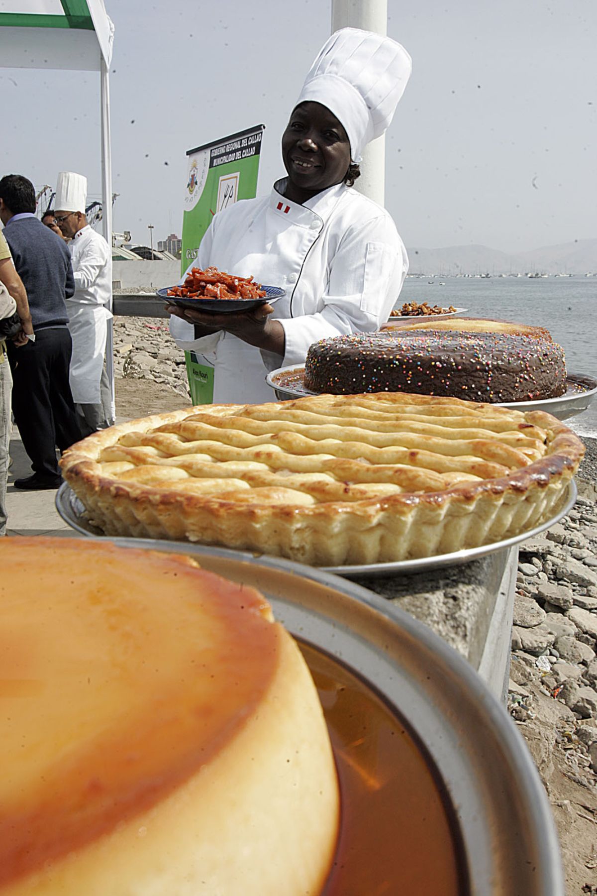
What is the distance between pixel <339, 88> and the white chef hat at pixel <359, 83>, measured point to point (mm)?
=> 89 millimetres.
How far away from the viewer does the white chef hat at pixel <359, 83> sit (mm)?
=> 2143 millimetres.
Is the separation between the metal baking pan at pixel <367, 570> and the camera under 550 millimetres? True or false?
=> False.
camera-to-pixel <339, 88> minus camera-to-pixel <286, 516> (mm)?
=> 1049 millimetres.
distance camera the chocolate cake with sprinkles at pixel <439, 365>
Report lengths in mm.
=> 1589 millimetres.
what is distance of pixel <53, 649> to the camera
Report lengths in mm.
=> 755 millimetres.
